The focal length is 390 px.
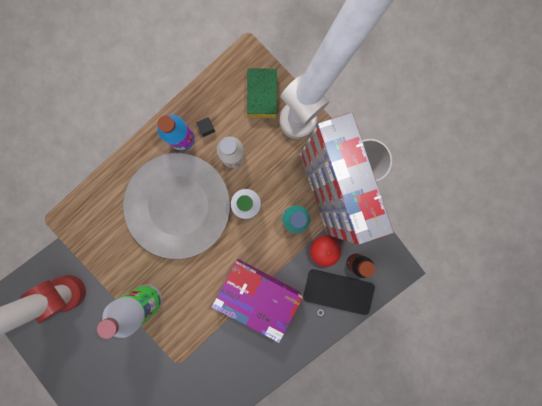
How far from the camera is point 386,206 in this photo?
1619mm

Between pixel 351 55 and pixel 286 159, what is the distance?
348 mm

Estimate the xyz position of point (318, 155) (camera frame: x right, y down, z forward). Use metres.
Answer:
(0.077, -0.077, 0.622)

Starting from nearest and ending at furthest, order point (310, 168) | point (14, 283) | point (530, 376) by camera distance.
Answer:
point (310, 168) → point (14, 283) → point (530, 376)

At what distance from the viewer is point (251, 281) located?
2.504 feet

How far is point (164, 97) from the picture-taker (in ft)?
5.314

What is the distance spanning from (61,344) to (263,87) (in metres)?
0.689

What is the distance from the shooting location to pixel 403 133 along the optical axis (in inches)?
64.15

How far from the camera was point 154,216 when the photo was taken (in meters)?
0.825

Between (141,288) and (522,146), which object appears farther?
(522,146)

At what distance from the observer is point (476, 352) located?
5.269ft

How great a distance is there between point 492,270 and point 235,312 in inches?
51.87

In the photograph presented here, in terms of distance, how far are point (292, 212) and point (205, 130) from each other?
0.848ft

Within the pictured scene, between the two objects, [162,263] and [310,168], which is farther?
[162,263]

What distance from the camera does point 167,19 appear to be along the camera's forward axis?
1630 mm

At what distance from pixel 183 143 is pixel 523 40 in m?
1.632

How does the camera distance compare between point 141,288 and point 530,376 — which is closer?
point 141,288

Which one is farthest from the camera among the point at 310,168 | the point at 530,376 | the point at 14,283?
the point at 530,376

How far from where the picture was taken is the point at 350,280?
2.703 ft

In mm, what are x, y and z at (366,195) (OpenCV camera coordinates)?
(136, -10, 549)

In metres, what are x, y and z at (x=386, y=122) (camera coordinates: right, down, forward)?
(0.487, -0.342, 1.630)

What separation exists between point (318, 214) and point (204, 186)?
9.92 inches

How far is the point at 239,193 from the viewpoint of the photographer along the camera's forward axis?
737 mm
